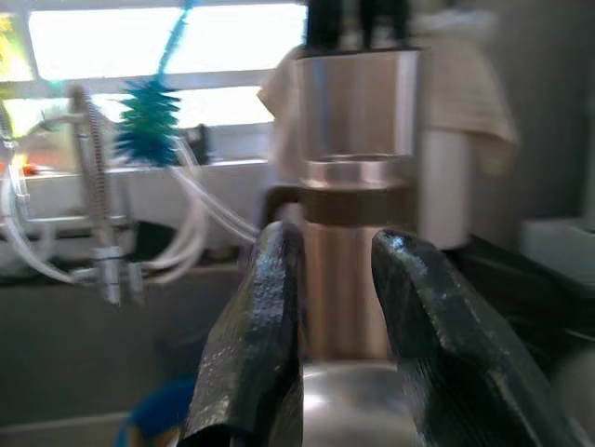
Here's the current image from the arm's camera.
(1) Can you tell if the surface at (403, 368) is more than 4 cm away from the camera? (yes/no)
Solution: yes
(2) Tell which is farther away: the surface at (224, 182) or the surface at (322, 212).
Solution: surface at (224, 182)
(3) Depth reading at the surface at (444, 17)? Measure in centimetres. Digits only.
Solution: 39.7
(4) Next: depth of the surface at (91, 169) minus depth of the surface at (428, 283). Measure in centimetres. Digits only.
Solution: 28.1
